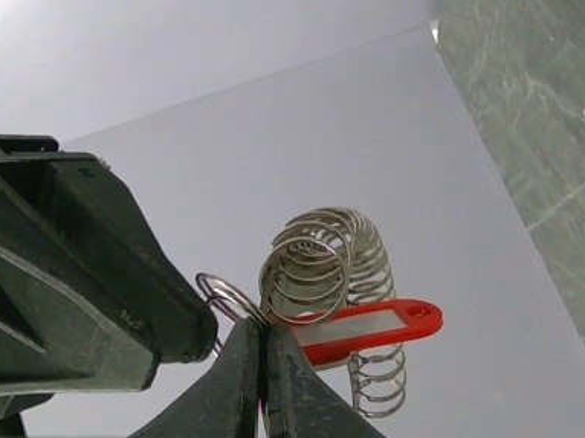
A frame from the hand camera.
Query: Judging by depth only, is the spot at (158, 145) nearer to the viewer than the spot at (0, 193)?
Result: No
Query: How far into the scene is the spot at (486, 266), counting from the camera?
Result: Around 77.0 cm
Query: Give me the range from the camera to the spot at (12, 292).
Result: Around 15.0 cm
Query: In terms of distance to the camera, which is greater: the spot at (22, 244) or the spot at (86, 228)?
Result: The spot at (86, 228)
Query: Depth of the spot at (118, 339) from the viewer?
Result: Around 13.2 cm
